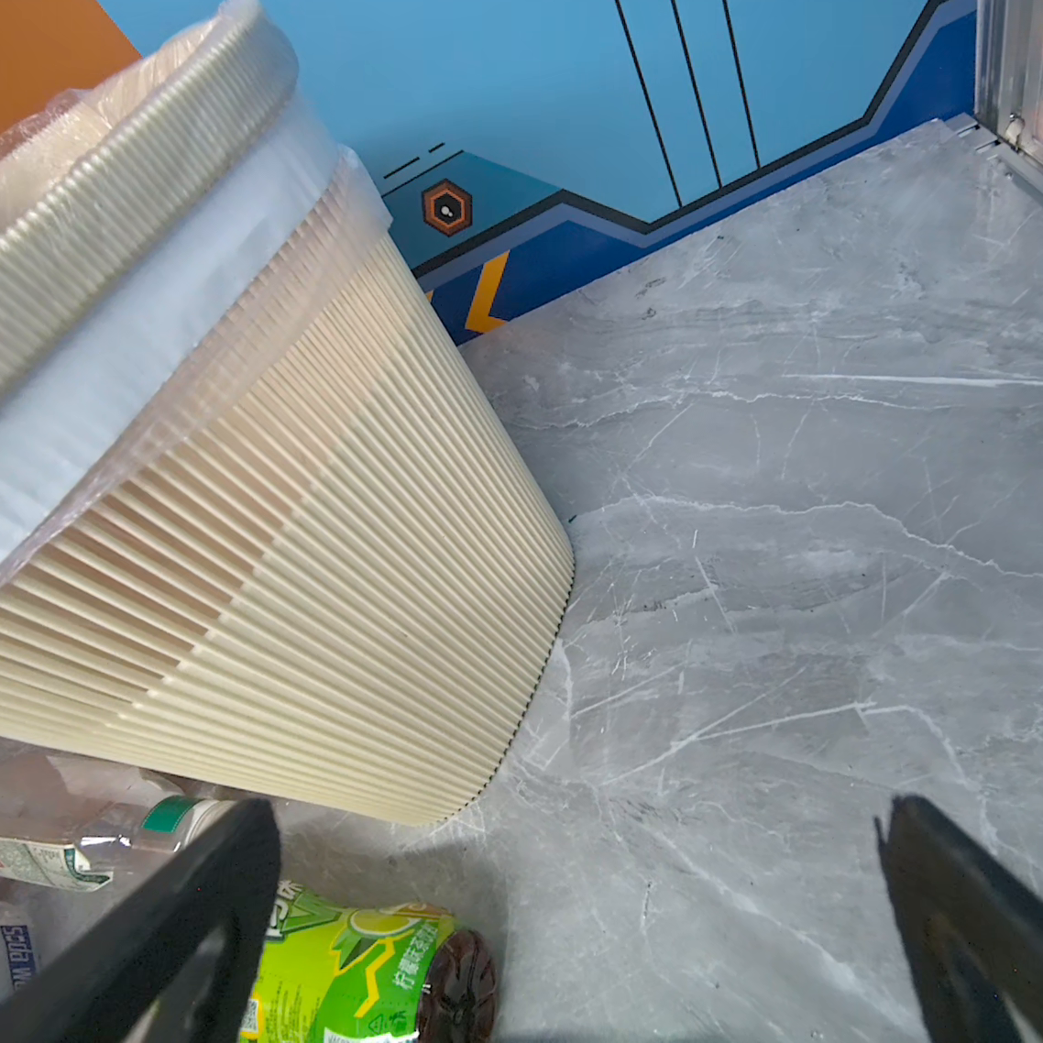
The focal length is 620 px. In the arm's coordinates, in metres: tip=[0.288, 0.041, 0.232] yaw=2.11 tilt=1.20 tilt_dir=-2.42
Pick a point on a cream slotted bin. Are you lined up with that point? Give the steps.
Cream slotted bin: pixel (279, 620)
Where the gripper would land if lowered straight down: (800, 950)
Offset right in the image ~ -0.131 m
Offset up in the image ~ 0.081 m
Image right, in the arm's axes = (cos(yaw), sin(yaw)) = (cos(2.11), sin(2.11)) = (-0.513, 0.858)
Image up, in the arm's axes = (-sin(yaw), cos(yaw)) = (-0.858, -0.513)
Move = offset right * image right + offset up * image up = -0.131 * (-0.513, 0.858) + 0.081 * (-0.858, -0.513) = (-0.002, -0.154) m
Goal = tip + move = (0.288, 0.041) + (-0.002, -0.154) = (0.286, -0.113) m
Distance to move = sqrt((-0.002)**2 + (-0.154)**2) = 0.154 m
Lined up (within 0.02 m)? 0.154 >= 0.02, so no
